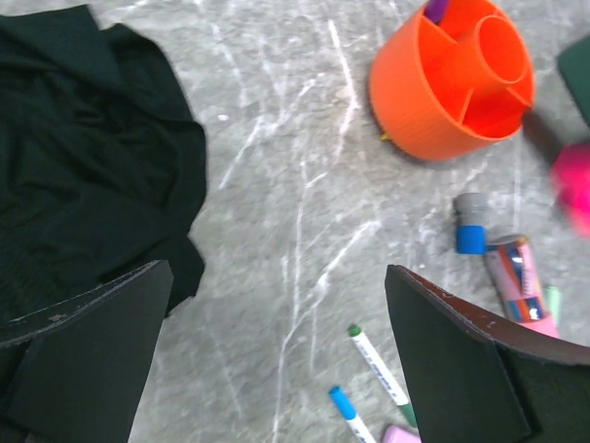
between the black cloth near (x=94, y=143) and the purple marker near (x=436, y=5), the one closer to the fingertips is the black cloth.
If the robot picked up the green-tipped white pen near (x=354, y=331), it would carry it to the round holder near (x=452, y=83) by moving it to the right in the frame.
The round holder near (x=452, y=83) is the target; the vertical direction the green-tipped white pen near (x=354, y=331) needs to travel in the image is up.
